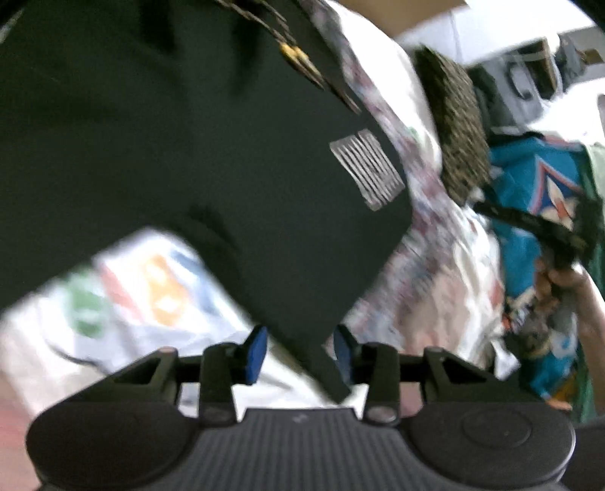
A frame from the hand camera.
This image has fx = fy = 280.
Operator: At what distance from the camera does the spot at (152, 196) appear?
A: 0.173 meters
B: 0.043 meters
C: 0.087 meters
D: 0.345 meters
Robot: A
Operator: Which one is farther, camera-wise: the spot at (440, 167) or the spot at (314, 399)?
A: the spot at (440, 167)
B: the spot at (314, 399)
Robot: A
Operator: camera to the spot at (182, 155) distance pls
A: 0.087 meters
B: 0.184 meters
Robot: B
